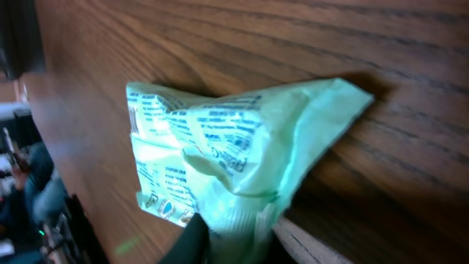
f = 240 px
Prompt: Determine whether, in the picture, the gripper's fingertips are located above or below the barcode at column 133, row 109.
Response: Below.

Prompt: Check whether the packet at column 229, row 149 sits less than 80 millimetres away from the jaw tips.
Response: Yep.

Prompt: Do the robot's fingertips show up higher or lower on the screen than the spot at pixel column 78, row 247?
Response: Higher.

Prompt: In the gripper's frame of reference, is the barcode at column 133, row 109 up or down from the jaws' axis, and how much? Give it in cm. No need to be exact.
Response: up: 3

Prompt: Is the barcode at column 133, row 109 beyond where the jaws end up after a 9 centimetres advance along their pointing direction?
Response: Nope.

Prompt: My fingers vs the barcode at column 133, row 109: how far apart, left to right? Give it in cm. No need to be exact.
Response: left: 5

